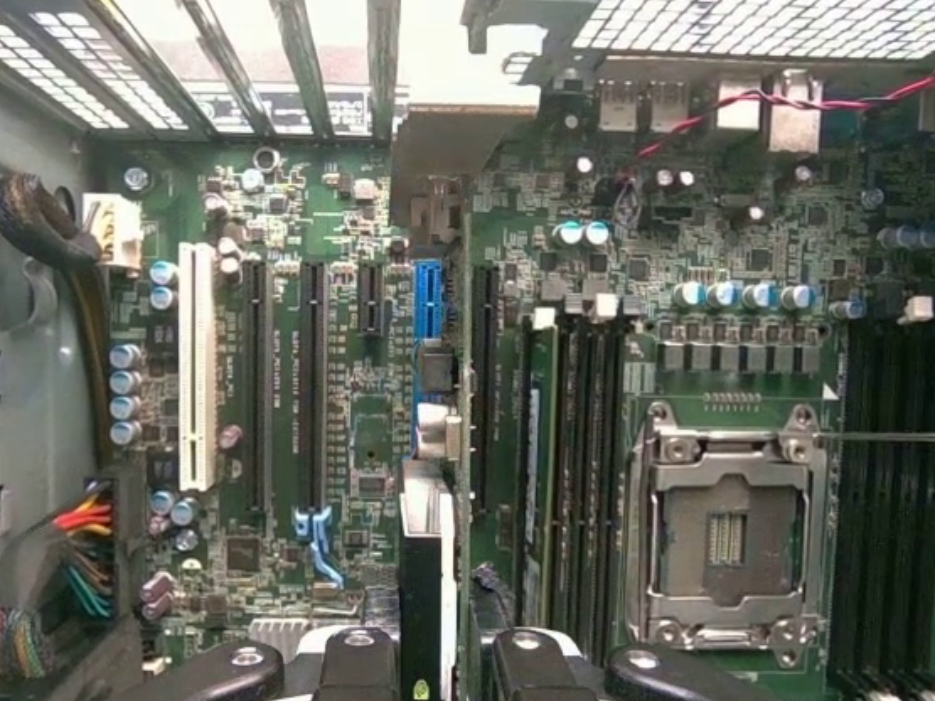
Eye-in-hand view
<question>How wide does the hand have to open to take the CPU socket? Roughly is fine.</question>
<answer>0.08 m</answer>
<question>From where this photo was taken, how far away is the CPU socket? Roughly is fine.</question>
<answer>0.25 m</answer>
